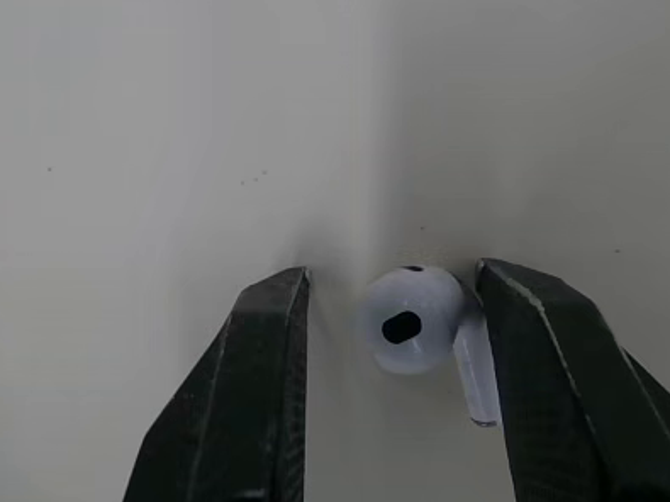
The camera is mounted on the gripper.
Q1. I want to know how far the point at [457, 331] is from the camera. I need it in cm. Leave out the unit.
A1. 9.9

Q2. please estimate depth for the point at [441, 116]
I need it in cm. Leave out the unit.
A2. 9.4

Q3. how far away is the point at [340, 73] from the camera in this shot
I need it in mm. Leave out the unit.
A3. 93

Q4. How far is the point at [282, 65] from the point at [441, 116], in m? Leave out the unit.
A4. 0.024

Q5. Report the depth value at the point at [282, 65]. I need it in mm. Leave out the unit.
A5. 93

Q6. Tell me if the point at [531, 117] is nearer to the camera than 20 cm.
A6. Yes

